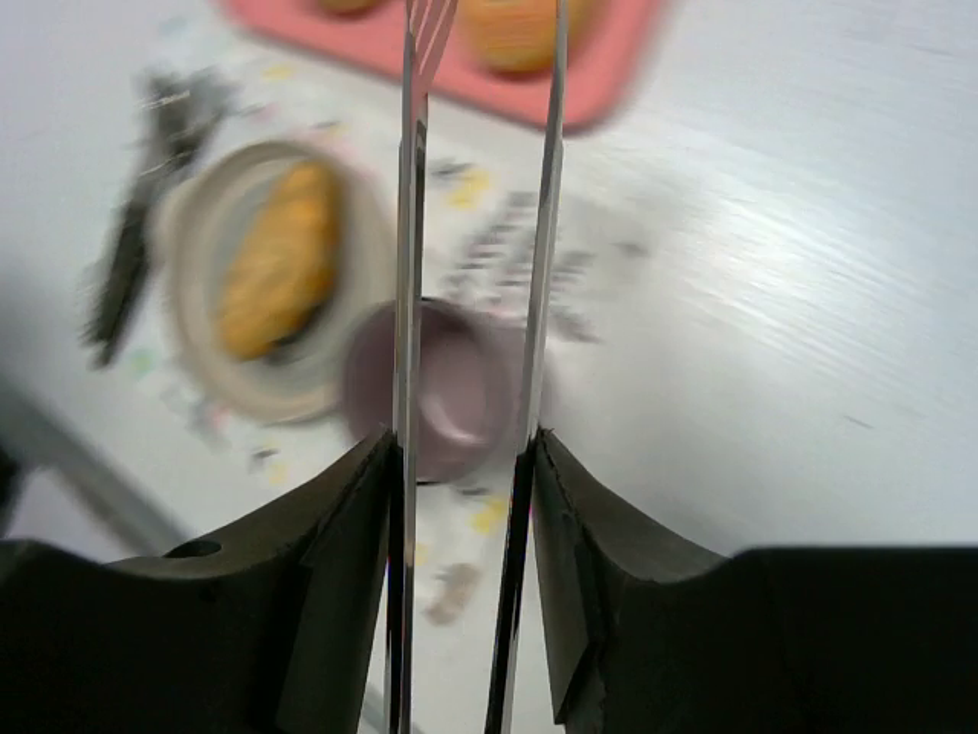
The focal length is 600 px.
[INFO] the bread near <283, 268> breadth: 2.5 in.
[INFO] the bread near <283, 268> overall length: 5.1 in.
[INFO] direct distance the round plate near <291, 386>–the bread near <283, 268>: 3.5 in.
